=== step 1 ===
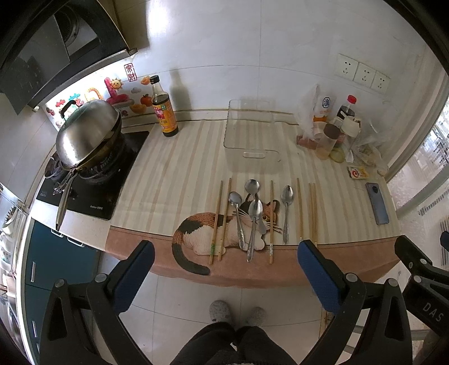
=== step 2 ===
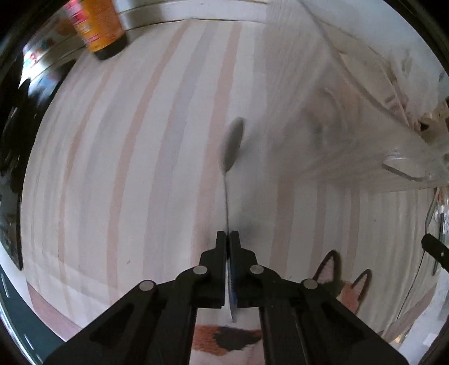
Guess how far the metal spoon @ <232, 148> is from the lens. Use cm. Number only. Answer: 12.9
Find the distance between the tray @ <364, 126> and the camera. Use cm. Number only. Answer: 14.1
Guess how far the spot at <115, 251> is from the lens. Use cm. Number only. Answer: 11.5
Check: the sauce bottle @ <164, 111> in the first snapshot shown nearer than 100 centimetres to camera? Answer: yes
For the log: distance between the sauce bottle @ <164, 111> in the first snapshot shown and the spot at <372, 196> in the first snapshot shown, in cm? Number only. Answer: 77.5
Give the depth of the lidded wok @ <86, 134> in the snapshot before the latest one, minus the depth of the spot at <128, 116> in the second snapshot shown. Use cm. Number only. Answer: 24.9
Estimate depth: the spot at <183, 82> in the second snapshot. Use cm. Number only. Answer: 13.6
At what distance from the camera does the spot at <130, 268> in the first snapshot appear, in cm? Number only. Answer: 7.6
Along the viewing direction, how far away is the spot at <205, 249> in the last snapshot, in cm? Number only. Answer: 11.9
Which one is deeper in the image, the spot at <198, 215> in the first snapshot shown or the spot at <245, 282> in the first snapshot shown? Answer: spot at <198, 215> in the first snapshot shown
